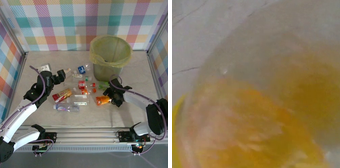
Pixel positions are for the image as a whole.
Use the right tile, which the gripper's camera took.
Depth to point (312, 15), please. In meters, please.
Depth: 0.093 meters.
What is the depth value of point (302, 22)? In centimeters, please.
9.4 centimeters or so.
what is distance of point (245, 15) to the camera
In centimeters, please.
Around 10.2 centimeters.
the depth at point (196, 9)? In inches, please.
4.2 inches from the camera.
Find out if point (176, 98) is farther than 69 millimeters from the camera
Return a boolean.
true
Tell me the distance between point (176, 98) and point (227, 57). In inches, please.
About 1.3 inches apart.
